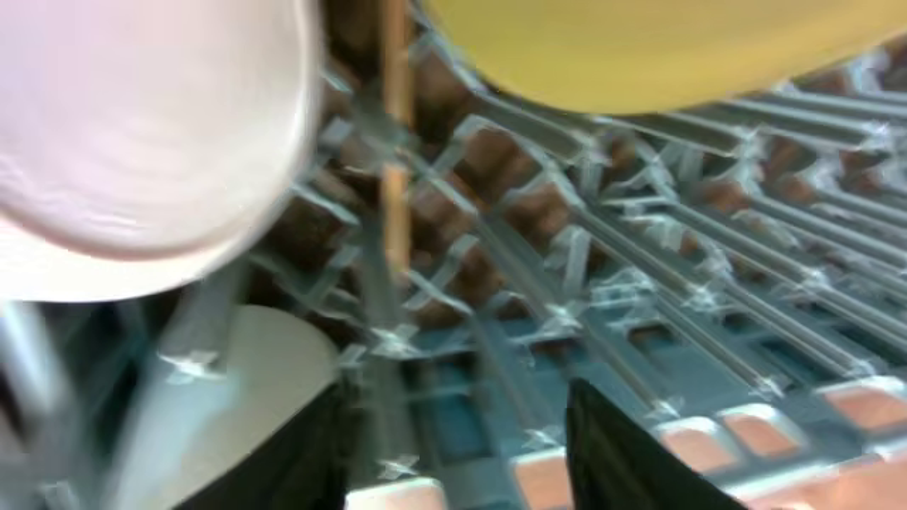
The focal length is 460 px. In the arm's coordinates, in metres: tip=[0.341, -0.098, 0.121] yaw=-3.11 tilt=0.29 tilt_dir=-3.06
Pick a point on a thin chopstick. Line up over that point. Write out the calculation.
Thin chopstick: at (397, 213)
Where the gripper would land: (402, 302)
Error right in the picture ≈ 0.007 m
Error up in the picture ≈ 0.013 m
Picture right, in the arm's axes = (cos(yaw), sin(yaw)) = (cos(-3.11), sin(-3.11)) = (-1.000, -0.032)
Picture up, in the arm's axes = (-sin(yaw), cos(yaw)) = (0.032, -1.000)
Move = error right × picture right + error up × picture up = 0.007 × (-1.000, -0.032) + 0.013 × (0.032, -1.000) = (-0.007, -0.013) m
Target = tip + move = (0.341, -0.098) + (-0.007, -0.013) = (0.334, -0.111) m
Length of the move = √((-0.007)² + (-0.013)²) = 0.015 m
Lined up to begin with (within 0.02 m)? 0.015 < 0.02, so yes
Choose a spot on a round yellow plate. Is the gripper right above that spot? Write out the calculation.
Round yellow plate: at (666, 51)
Where the gripper would land: (402, 302)
Error right in the picture ≈ 0.039 m
Error up in the picture ≈ 0.071 m
Picture right, in the arm's axes = (cos(yaw), sin(yaw)) = (cos(-3.11), sin(-3.11)) = (-1.000, -0.032)
Picture up, in the arm's axes = (-sin(yaw), cos(yaw)) = (0.032, -1.000)
Move = error right × picture right + error up × picture up = 0.039 × (-1.000, -0.032) + 0.071 × (0.032, -1.000) = (-0.037, -0.072) m
Target = tip + move = (0.341, -0.098) + (-0.037, -0.072) = (0.304, -0.170) m
Length of the move = √((-0.037)² + (-0.072)²) = 0.081 m
Lined up (within 0.02 m)? 0.081 ≥ 0.02, so no
